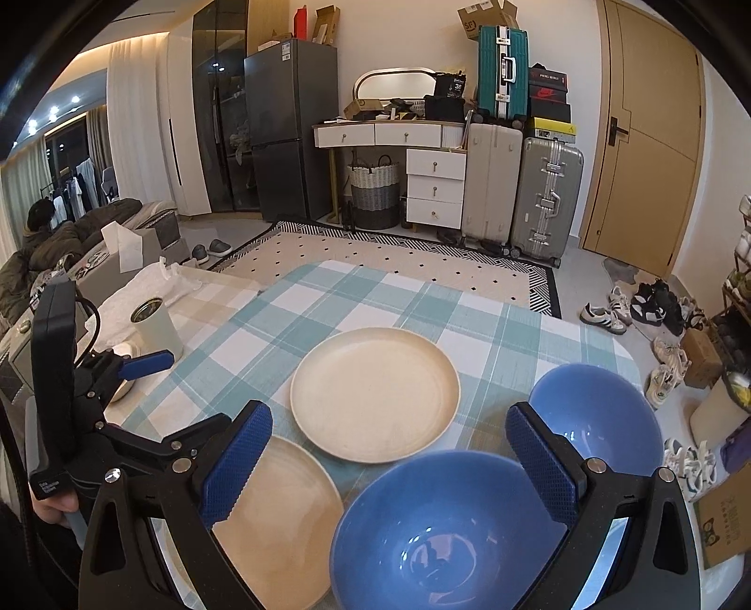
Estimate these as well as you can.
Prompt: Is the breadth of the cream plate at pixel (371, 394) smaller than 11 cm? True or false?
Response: False.

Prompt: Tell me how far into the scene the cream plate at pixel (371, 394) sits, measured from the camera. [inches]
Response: 14.8 in.

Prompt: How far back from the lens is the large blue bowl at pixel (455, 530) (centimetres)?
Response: 22.0 cm.

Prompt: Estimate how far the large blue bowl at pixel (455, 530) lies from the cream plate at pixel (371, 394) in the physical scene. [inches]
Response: 8.1 in.

